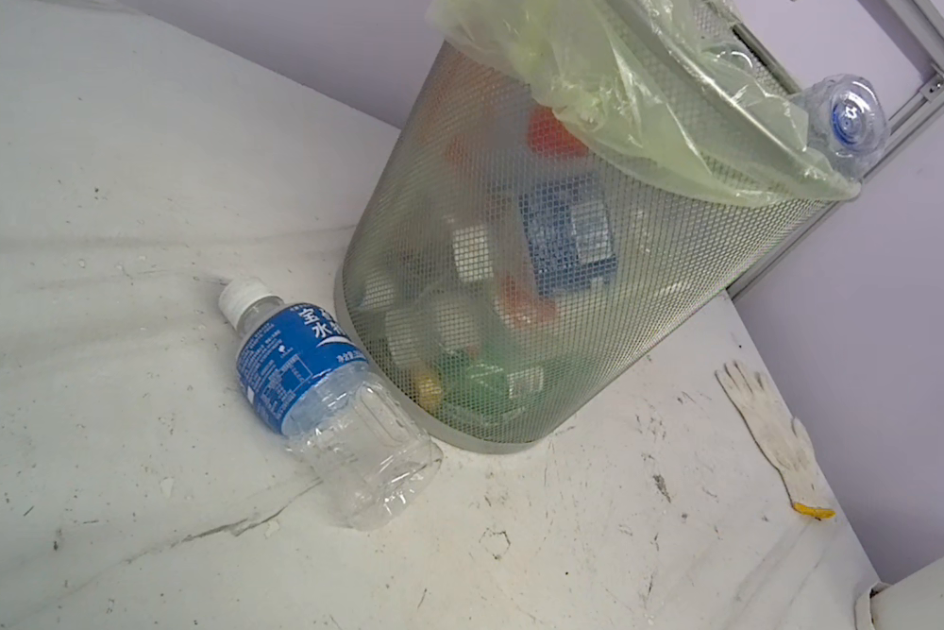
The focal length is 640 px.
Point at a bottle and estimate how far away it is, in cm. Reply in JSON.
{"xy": [314, 387], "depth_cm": 35.2}
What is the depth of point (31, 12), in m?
0.457
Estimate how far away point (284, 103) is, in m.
0.578
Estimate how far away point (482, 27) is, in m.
0.301
